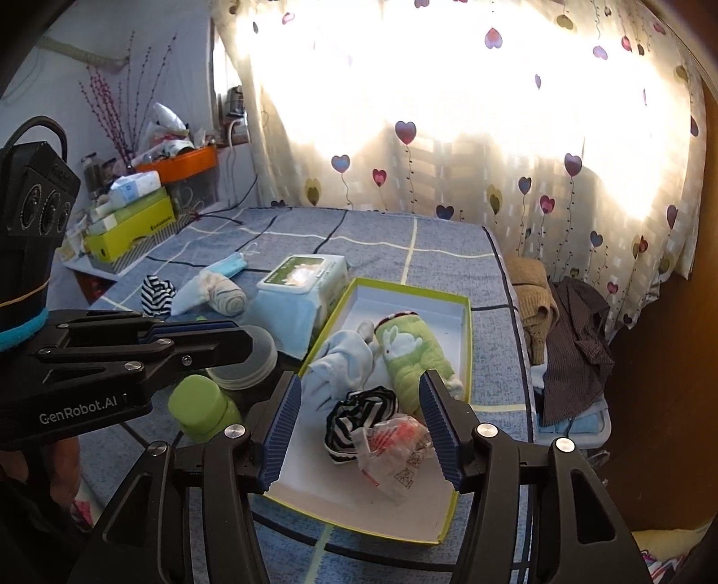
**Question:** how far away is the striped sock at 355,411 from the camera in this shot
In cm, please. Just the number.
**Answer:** 22.0

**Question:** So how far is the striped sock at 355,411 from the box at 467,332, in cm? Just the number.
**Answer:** 15.7

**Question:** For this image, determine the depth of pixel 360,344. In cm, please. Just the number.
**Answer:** 25.2

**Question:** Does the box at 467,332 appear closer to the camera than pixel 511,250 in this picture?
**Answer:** yes

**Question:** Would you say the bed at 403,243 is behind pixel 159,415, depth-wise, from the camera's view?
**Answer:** yes

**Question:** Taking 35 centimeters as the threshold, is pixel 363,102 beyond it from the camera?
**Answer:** yes

